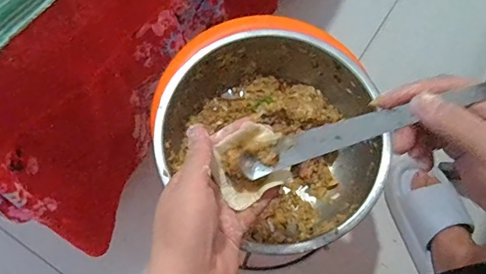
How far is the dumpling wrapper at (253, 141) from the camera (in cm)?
33.9
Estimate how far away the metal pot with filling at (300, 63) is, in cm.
46.5
